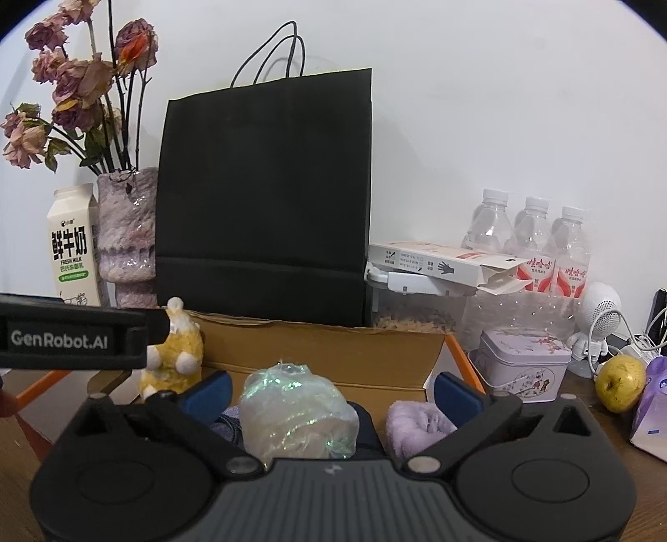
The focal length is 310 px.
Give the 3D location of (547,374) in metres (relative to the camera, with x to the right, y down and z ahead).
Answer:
(0.235, 0.081, 0.276)

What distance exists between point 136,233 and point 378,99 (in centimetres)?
35.5

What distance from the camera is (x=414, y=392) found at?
0.311 meters

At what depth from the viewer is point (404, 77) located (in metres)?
0.325

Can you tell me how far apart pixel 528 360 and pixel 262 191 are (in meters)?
0.323

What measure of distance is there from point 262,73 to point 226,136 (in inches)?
6.57

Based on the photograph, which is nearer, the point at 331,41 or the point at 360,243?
the point at 360,243

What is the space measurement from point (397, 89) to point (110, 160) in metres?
0.388

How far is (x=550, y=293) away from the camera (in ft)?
1.080

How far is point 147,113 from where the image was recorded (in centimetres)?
38.4

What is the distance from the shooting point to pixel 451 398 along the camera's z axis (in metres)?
0.114

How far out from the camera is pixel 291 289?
31.1 centimetres

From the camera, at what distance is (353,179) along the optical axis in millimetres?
265

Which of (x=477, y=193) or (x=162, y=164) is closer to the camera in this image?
(x=162, y=164)

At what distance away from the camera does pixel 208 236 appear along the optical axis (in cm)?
31.5

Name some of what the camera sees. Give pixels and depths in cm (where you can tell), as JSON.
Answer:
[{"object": "yellow apple", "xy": [619, 384]}, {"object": "small tin", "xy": [523, 363], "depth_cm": 27.4}]

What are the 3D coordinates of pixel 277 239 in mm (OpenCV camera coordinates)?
(-56, -62, 300)

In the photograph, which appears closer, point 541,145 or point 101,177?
point 101,177
